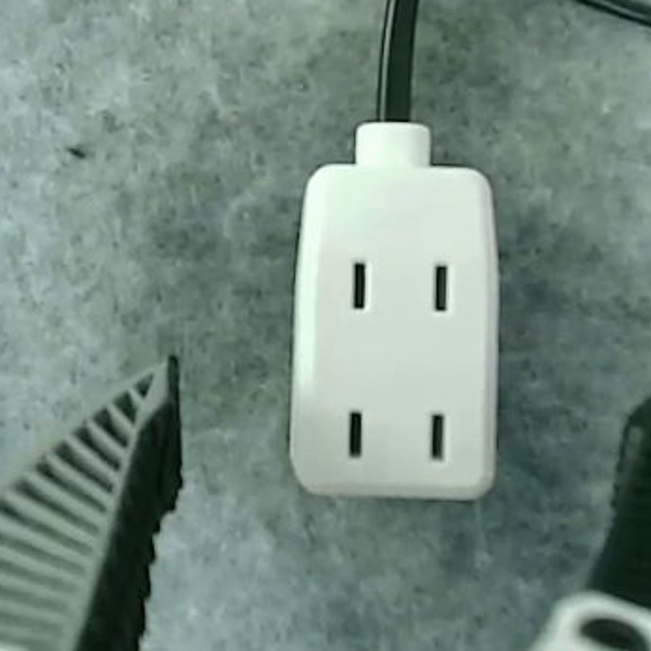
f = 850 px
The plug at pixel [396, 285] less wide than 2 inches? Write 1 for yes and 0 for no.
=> 1
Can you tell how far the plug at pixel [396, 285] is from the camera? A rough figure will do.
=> about 12 centimeters
